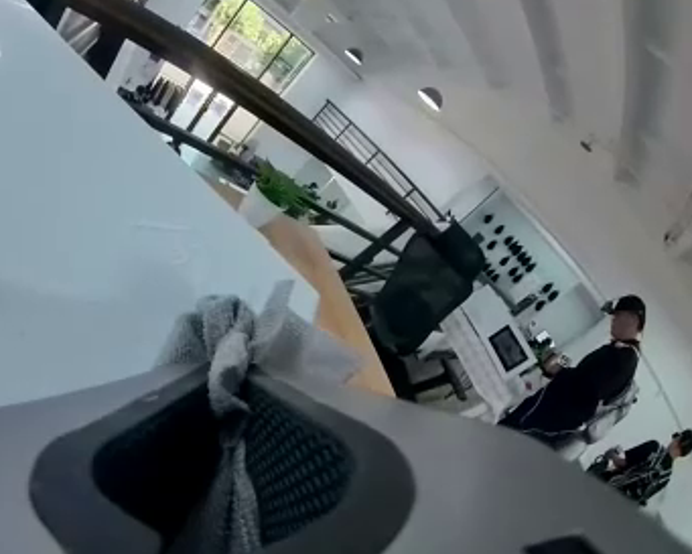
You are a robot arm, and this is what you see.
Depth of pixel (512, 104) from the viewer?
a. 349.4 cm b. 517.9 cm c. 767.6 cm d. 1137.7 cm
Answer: b
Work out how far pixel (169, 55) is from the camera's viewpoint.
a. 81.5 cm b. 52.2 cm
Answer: b
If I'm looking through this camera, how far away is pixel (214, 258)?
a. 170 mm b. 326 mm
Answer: a
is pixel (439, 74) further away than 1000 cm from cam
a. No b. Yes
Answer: a
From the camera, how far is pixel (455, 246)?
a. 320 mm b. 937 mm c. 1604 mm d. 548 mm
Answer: c
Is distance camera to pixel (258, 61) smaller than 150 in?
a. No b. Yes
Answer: a
